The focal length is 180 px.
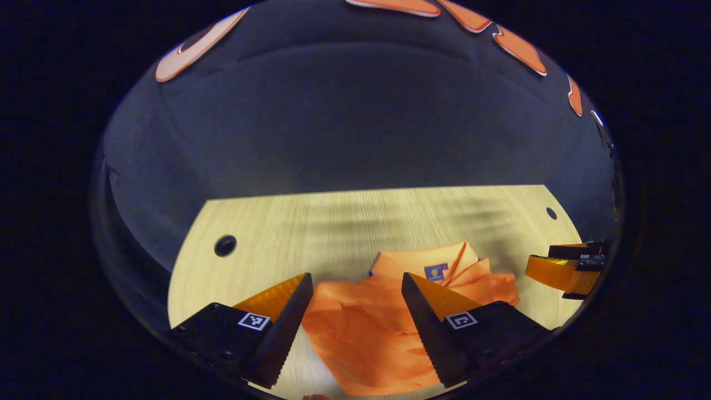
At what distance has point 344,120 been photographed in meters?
0.26

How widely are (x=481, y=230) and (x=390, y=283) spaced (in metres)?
0.21

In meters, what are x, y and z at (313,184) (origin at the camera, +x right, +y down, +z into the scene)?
(-0.090, -0.050, 0.365)

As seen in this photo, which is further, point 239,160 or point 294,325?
point 239,160

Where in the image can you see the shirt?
[383,328]

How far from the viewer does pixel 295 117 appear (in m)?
0.25

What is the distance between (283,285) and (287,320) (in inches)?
1.62

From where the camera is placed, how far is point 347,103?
23.6 cm

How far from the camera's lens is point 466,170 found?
14.05 inches

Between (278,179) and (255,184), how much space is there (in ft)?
0.21

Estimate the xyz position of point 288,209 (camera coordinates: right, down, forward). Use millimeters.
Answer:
(-136, 9, 335)

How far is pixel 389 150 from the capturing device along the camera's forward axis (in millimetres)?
317

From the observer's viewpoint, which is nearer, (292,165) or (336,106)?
(336,106)

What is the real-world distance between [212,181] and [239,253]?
0.23 meters

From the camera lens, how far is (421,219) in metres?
0.30

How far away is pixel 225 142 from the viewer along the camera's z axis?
0.26 metres

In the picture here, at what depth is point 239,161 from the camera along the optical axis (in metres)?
0.30
